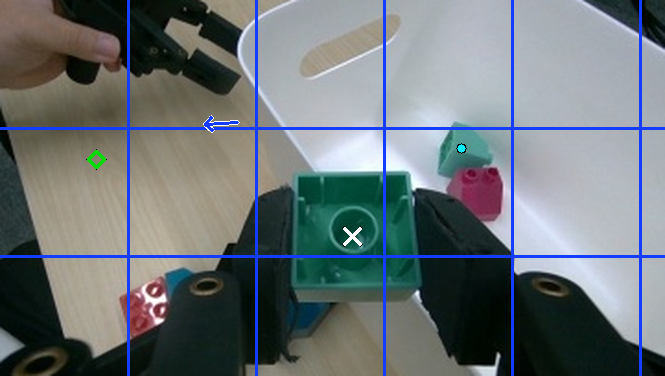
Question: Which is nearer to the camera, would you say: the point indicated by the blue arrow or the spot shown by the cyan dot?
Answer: The spot shown by the cyan dot

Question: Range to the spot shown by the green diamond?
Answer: 34.8 cm

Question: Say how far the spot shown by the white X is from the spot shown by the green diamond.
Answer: 32.4 cm

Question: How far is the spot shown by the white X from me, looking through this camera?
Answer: 10.9 cm

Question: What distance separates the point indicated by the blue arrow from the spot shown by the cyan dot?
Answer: 22.7 cm

